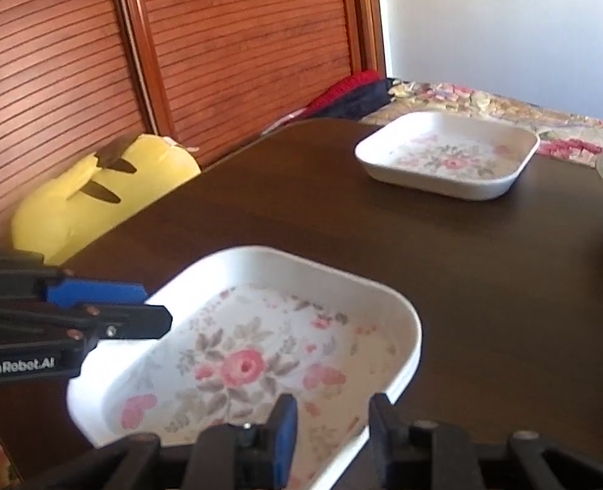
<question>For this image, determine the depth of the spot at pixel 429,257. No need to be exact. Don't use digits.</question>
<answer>twenty-eight centimetres</answer>
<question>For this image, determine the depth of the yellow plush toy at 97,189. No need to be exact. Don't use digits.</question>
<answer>seventy-two centimetres</answer>
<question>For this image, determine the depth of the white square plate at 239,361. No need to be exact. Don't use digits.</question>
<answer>eighteen centimetres</answer>
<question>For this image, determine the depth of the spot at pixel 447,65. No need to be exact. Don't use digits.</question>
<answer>two hundred six centimetres</answer>
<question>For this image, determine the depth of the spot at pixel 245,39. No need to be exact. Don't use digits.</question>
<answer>one hundred centimetres</answer>
